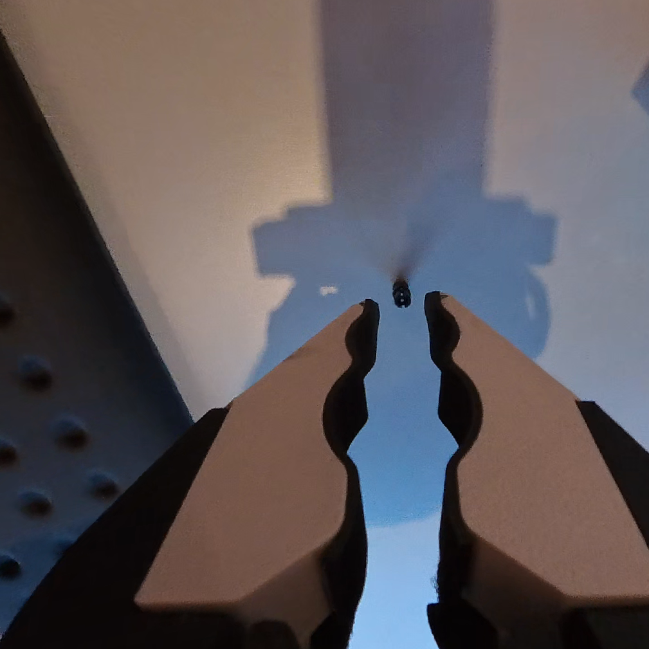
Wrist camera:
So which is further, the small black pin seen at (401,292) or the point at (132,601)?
The small black pin seen at (401,292).
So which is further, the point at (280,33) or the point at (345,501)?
The point at (280,33).
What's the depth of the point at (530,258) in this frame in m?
Approx. 0.165 m.
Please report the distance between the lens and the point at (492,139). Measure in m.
Approx. 0.155 m.
